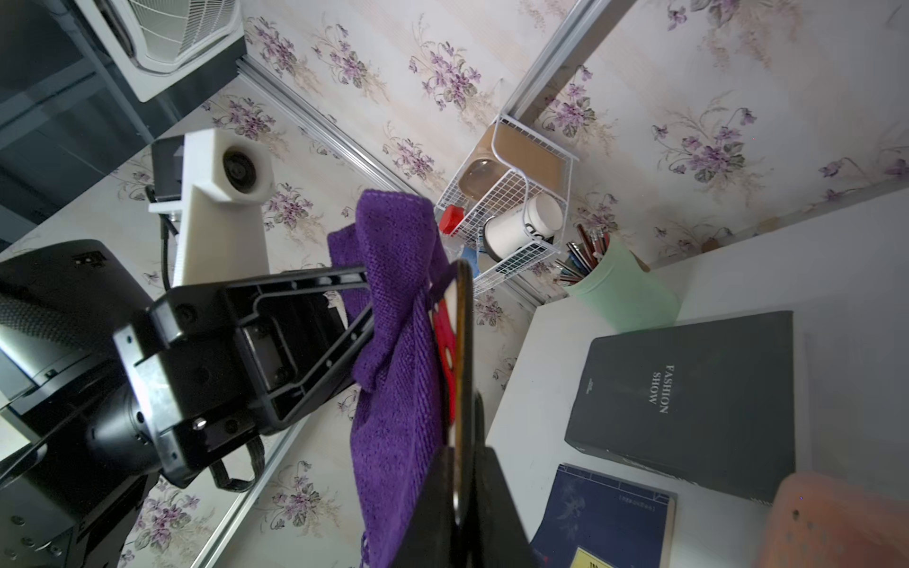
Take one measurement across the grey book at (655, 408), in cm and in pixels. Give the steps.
Physical size: about 26.3 cm
Edge pixels: (572, 410), (793, 406)
Size in pixels = sqrt((793 - 572)^2 + (410 - 406)^2) = 221 px
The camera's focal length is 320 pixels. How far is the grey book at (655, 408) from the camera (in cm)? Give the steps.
Depth = focal length * physical size / size in pixels = 320 * 26.3 / 221 = 38.1 cm
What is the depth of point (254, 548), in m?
0.59
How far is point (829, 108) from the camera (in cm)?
37.1
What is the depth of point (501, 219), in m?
0.54
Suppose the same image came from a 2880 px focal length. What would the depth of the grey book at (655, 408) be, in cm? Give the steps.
Depth = focal length * physical size / size in pixels = 2880 * 26.3 / 221 = 342.7 cm
